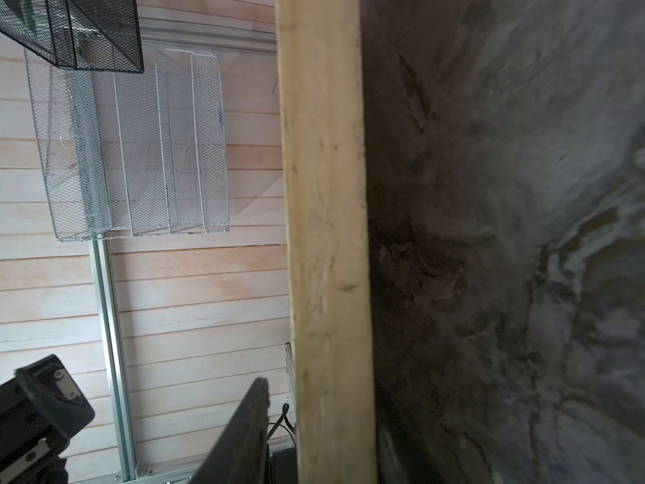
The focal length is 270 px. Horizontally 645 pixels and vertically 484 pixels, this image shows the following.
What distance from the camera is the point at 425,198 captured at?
14.0cm

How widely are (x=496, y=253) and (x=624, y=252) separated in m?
0.04

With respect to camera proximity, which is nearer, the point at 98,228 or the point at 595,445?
the point at 595,445

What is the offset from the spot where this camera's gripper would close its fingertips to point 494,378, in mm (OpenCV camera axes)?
(70, 0, 12)

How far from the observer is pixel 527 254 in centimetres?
9.1

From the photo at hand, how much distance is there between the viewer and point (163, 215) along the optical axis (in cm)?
61.2

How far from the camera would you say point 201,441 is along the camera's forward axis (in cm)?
77.5

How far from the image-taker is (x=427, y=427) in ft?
0.49

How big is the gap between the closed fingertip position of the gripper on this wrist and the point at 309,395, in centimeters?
3.0

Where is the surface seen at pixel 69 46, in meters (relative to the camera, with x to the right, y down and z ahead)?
(-0.413, -0.301, 0.423)

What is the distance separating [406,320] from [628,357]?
0.330ft

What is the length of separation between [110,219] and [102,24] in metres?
0.34

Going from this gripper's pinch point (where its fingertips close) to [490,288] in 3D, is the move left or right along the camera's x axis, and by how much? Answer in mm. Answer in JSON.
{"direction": "right", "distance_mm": 68}

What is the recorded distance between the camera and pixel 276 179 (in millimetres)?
702

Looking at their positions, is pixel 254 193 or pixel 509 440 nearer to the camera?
pixel 509 440

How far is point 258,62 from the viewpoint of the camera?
637 mm

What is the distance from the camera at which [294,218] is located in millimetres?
67

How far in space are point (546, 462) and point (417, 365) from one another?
0.07 m

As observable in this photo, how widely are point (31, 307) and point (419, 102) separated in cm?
88.9

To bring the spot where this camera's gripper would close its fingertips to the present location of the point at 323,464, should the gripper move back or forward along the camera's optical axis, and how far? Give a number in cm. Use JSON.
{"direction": "back", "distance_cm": 2.7}

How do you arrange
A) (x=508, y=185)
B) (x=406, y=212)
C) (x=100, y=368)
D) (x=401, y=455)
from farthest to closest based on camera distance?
(x=100, y=368) → (x=406, y=212) → (x=508, y=185) → (x=401, y=455)

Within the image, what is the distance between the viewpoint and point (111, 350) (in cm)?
64.7

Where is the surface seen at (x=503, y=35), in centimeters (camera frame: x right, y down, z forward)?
(6.2, -6.7, 9.4)

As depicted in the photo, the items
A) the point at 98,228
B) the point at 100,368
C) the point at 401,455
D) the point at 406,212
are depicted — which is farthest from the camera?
the point at 100,368

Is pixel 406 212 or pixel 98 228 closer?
pixel 406 212

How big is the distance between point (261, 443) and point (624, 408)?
0.313 ft

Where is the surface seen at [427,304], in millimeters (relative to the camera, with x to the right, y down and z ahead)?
(54, 31, 144)
